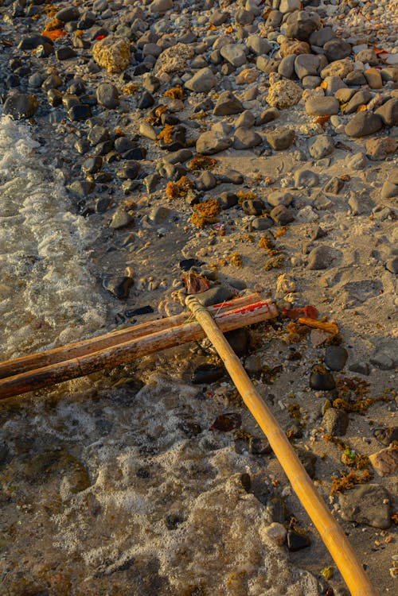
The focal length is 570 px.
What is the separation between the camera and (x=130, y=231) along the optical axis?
6270 millimetres

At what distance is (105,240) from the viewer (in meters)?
6.27

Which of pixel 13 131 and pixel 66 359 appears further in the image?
pixel 13 131

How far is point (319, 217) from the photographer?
19.1 ft

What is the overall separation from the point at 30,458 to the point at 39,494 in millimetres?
337

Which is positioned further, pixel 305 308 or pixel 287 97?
pixel 287 97

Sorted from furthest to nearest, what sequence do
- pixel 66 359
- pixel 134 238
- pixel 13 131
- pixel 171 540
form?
pixel 13 131
pixel 134 238
pixel 66 359
pixel 171 540

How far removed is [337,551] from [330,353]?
5.82 ft

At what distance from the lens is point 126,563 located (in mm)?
3842

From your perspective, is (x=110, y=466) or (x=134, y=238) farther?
(x=134, y=238)

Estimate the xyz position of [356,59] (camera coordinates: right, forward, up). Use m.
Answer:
(1.94, 7.02, 2.95)

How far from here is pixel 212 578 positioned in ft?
12.2

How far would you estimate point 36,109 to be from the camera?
8148 millimetres

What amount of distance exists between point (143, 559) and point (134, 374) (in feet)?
5.22

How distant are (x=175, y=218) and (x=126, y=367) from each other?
1934mm

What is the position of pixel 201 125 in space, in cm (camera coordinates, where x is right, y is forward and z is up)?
(3, 712, 217)

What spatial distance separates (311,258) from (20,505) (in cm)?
329

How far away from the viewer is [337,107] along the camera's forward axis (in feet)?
21.9

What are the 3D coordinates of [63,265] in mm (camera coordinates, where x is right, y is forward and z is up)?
(-1467, 6148, 357)

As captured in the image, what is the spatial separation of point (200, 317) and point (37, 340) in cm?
172

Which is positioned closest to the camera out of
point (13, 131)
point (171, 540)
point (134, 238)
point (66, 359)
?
point (171, 540)

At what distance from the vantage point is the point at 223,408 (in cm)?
462

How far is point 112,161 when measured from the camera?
23.1 ft
